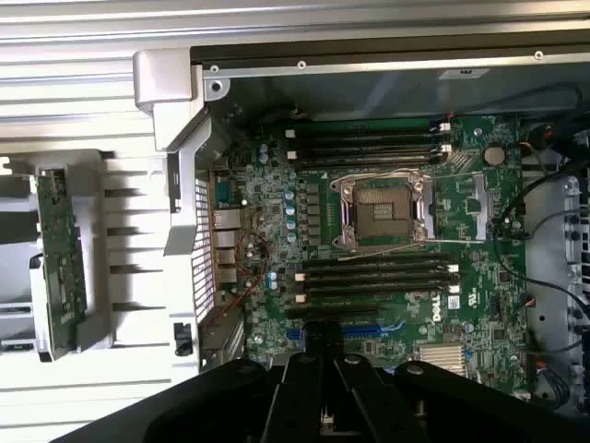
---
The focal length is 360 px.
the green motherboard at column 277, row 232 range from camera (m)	0.359
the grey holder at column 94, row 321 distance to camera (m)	0.361
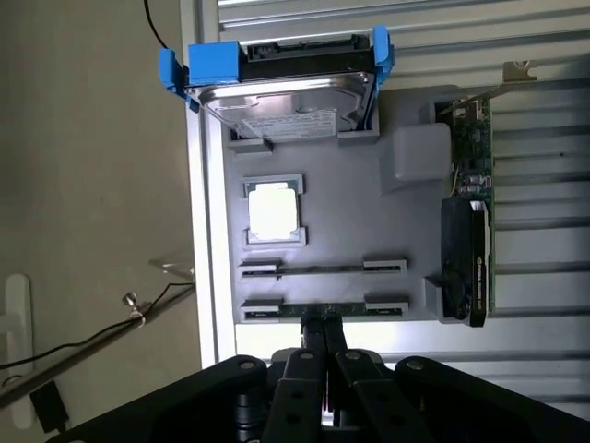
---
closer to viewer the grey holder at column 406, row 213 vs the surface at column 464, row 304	surface at column 464, row 304
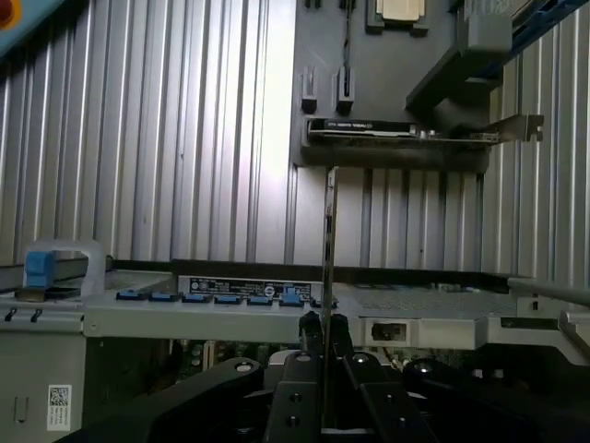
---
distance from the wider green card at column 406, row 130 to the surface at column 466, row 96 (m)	0.122
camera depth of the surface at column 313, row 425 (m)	0.075
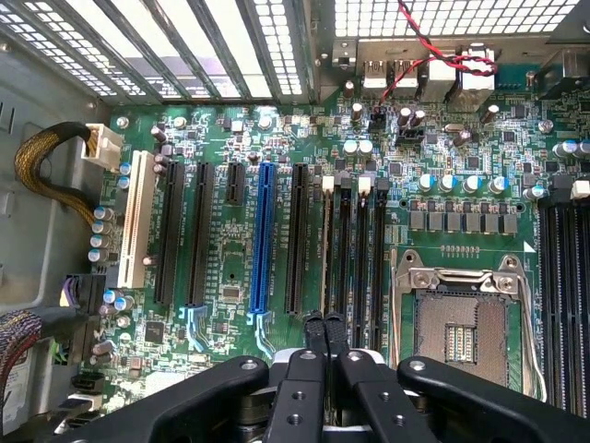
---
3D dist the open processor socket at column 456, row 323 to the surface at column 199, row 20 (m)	0.203
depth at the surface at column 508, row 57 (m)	0.204
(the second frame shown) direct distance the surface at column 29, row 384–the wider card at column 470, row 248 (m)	0.418
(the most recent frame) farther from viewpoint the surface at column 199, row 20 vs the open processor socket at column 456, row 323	open processor socket at column 456, row 323
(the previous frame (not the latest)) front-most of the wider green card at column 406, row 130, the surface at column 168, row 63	wider green card at column 406, row 130
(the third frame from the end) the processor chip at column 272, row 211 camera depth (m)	0.320
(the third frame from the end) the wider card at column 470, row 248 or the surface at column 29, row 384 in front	wider card at column 470, row 248
